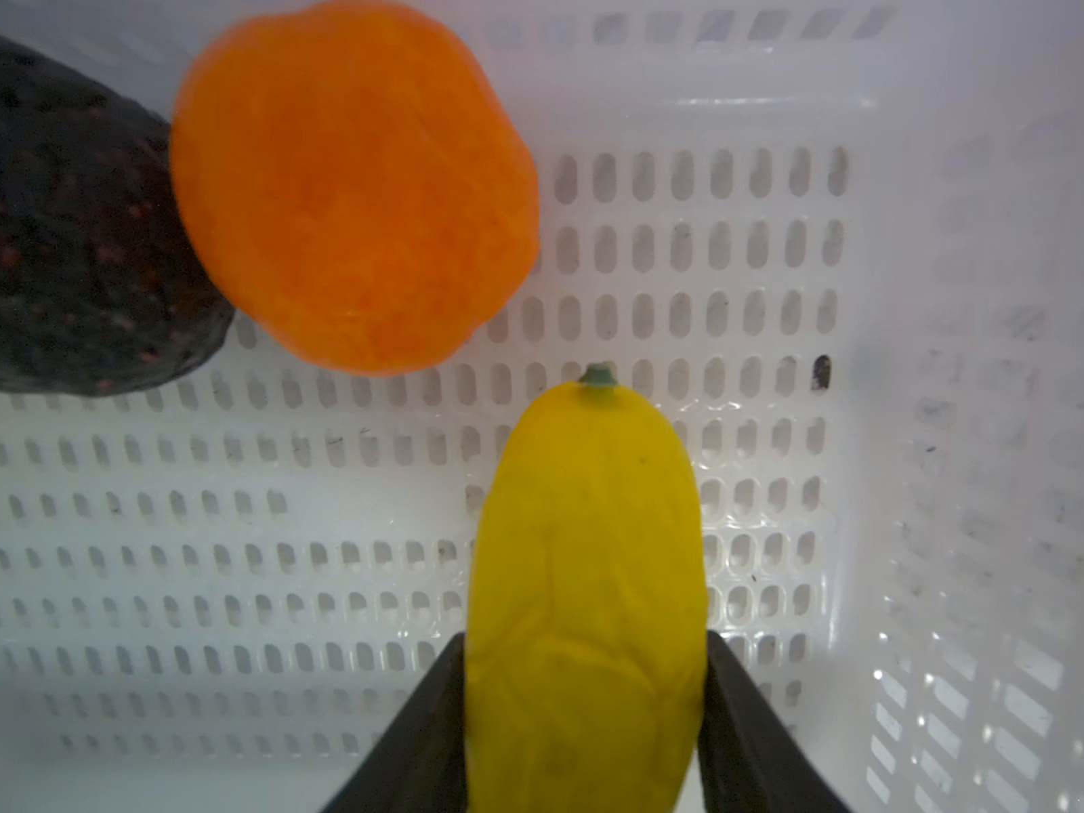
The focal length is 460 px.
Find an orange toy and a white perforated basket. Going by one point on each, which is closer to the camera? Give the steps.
Orange toy: pixel (353, 185), depth ≈ 7.0 cm
White perforated basket: pixel (1005, 424), depth ≈ 9.3 cm
Depths: 7.0 < 9.3
Answer: orange toy
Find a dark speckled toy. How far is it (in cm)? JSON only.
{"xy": [53, 223], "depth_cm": 6.8}
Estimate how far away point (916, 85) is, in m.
0.098
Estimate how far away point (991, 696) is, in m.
0.100
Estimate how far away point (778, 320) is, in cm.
12.0
